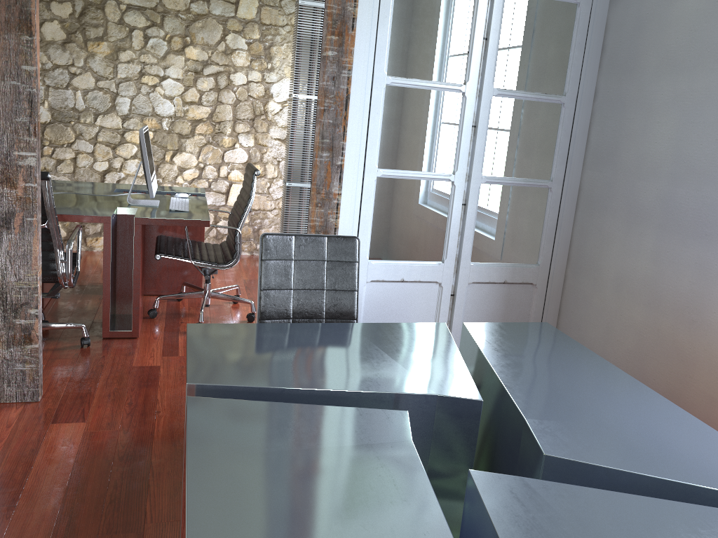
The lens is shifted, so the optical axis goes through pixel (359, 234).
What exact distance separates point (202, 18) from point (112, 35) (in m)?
0.76

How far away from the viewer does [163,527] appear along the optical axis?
2117 millimetres

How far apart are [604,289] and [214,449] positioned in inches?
88.3

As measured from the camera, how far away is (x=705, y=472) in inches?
60.1

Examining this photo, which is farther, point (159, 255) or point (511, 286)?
point (159, 255)

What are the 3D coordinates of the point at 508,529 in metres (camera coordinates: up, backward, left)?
(-0.59, -1.24, -0.30)

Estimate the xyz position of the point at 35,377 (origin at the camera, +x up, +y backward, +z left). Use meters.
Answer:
(-0.65, -2.83, 1.47)

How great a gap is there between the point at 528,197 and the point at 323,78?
48.4 inches

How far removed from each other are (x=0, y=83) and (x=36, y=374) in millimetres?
1287

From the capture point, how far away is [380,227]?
3.03 m

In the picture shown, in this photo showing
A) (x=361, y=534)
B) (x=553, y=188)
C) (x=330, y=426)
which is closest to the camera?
(x=361, y=534)

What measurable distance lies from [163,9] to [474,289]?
3739 millimetres

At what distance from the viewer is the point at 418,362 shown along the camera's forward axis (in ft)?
6.68

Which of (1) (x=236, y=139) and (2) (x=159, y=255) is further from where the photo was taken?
(1) (x=236, y=139)

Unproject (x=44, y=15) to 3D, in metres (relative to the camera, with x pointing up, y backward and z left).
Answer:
(1.78, -5.03, 2.55)

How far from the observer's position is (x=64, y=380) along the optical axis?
3.09 meters

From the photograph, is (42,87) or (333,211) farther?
(42,87)

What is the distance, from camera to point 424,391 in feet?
6.00

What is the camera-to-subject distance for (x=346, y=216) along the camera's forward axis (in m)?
2.96

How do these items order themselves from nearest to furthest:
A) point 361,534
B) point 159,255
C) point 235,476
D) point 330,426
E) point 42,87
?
1. point 361,534
2. point 235,476
3. point 330,426
4. point 159,255
5. point 42,87

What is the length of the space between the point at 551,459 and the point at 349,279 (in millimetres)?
1278

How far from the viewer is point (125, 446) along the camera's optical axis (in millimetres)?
2569

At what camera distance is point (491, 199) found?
3.15 m
